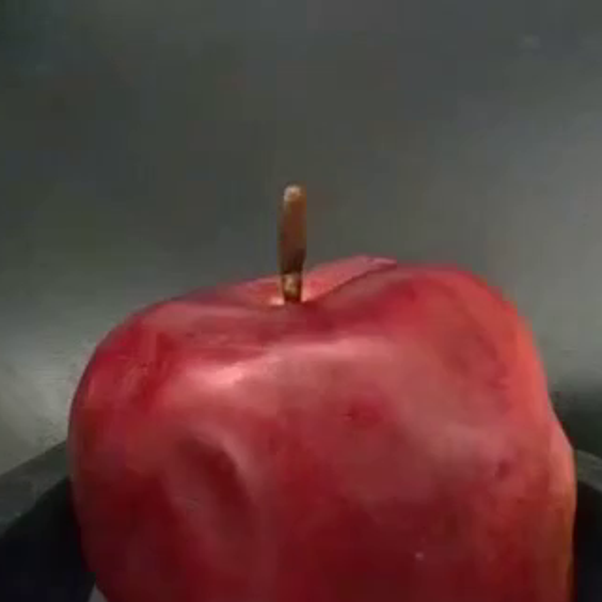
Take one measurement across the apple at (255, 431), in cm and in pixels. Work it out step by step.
True size ≈ 6.2 cm
Opposite edges: (70, 431), (561, 431)
Apparent size = 561 - 70 = 491 px
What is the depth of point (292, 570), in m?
0.068
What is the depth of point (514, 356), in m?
0.075
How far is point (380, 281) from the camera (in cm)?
7.9
